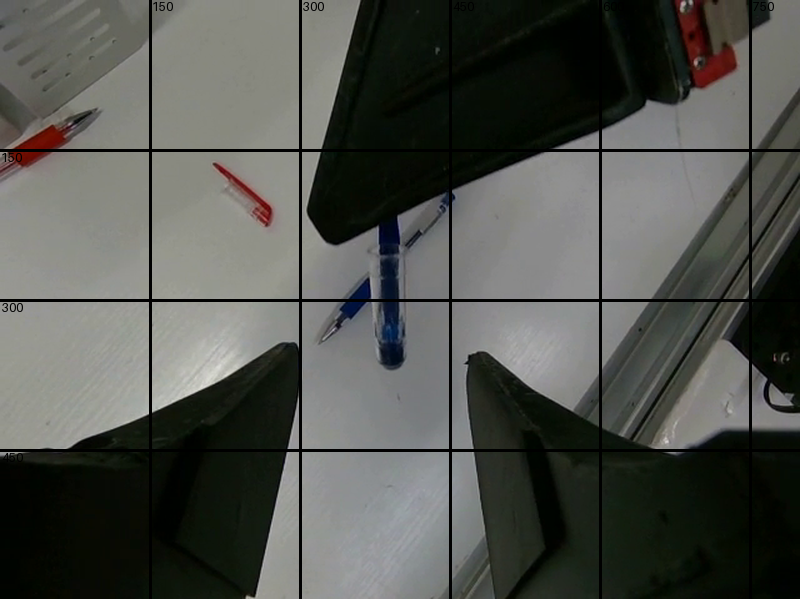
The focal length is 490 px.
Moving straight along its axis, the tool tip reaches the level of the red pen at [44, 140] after 17.0 cm.
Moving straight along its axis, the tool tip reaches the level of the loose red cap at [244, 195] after 17.0 cm.
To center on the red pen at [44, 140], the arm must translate left.
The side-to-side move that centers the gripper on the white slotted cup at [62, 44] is 17.6 cm to the left.
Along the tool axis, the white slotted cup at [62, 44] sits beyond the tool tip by 18.9 cm.
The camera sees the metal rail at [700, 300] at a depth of 39.9 cm.
